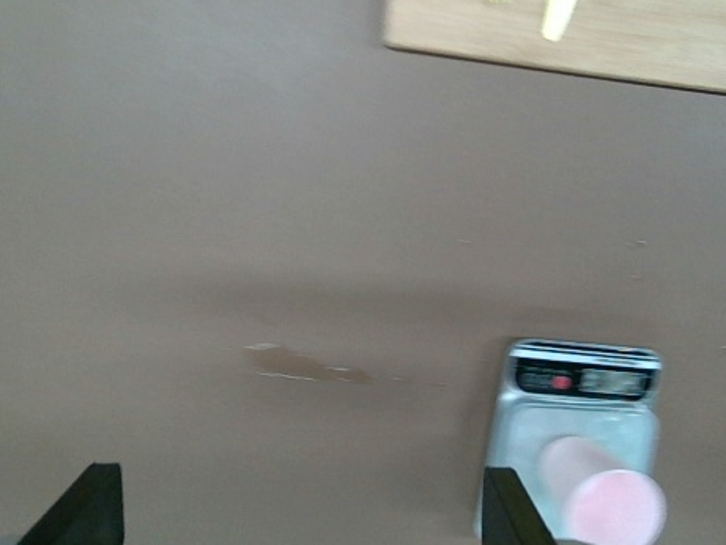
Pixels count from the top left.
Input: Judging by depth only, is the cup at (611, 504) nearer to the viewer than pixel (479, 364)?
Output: yes
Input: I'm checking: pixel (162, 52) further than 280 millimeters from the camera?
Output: yes
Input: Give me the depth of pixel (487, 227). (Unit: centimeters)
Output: That's 54.7 centimeters.
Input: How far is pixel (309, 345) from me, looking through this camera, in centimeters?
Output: It's about 55.1 centimeters away.
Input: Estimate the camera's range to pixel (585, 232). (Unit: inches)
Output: I'd estimate 22.0 inches.
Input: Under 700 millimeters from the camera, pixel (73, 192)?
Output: yes
